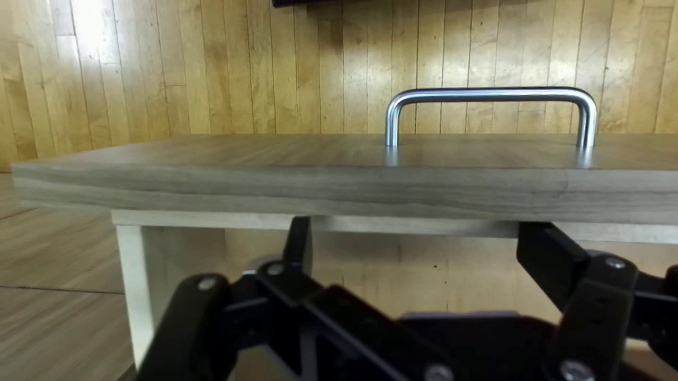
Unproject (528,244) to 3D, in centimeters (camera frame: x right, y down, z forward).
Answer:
(7.3, 2.1, 15.2)

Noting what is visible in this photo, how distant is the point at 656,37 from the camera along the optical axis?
81.5 cm

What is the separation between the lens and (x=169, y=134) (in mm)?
1004

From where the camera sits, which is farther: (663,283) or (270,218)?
(270,218)

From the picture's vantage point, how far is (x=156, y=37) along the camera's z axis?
0.98m

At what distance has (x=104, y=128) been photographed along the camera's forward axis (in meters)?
1.04

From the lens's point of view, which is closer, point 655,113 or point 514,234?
point 514,234

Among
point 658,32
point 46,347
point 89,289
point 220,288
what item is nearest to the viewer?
point 220,288

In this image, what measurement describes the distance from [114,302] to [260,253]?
167 millimetres

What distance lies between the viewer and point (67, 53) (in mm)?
1020

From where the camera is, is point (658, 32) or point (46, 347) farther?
point (658, 32)

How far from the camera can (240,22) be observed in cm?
94.0

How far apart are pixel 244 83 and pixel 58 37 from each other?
20.70 inches

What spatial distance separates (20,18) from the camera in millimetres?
1025

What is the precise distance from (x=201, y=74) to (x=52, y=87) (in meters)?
0.43

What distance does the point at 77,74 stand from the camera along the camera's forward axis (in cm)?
102.4

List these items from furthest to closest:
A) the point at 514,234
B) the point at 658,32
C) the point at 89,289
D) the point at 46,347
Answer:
the point at 658,32 > the point at 89,289 > the point at 46,347 > the point at 514,234

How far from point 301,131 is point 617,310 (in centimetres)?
88.8

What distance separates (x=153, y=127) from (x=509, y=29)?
35.14 inches

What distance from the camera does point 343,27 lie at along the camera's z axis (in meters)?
0.91

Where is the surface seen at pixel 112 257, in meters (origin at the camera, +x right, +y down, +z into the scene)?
(-0.256, 0.075, 0.435)

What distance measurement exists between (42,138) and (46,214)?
23.98 inches

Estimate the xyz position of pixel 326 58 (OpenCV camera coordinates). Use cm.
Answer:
(-3.5, -31.3, 92.0)
